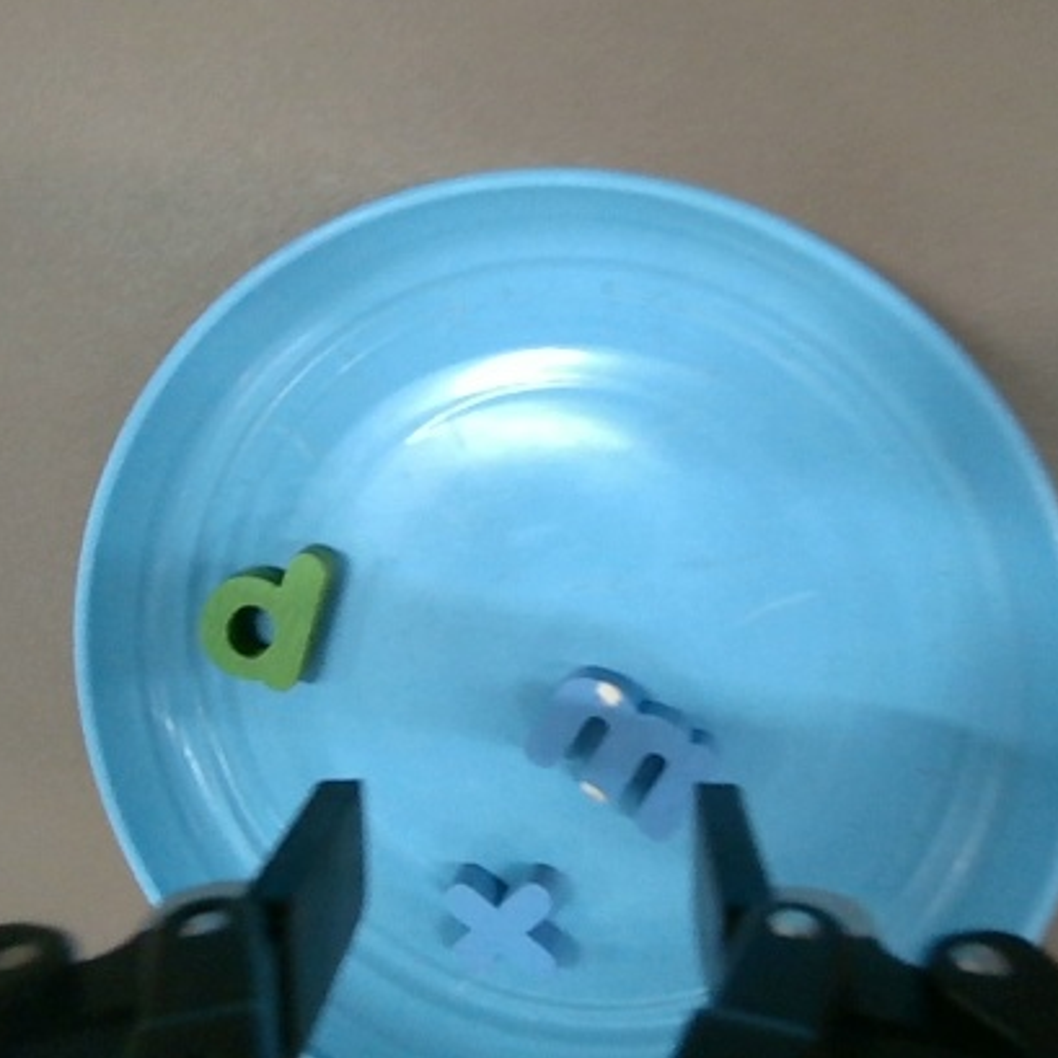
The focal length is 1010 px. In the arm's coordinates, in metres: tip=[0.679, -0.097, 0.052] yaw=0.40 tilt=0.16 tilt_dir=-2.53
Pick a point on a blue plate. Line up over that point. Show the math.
Blue plate: pixel (893, 376)
Going straight down, the gripper lands at: (572, 761)
Offset right in the picture ≈ 0.062 m
Offset up in the picture ≈ 0.079 m
Picture right, in the arm's axes = (cos(yaw), sin(yaw)) = (cos(0.40), sin(0.40)) = (0.921, 0.389)
Picture up, in the arm's axes = (-sin(yaw), cos(yaw)) = (-0.389, 0.921)
Move = offset right × picture right + offset up × picture up = 0.062 × (0.921, 0.389) + 0.079 × (-0.389, 0.921) = (0.026, 0.097) m
Target = tip + move = (0.679, -0.097) + (0.026, 0.097) = (0.705, 0.000) m
Distance to move = √(0.026² + 0.097²) = 0.100 m
Lined up before the move (within 0.02 m)? 0.100 ≥ 0.02, so no
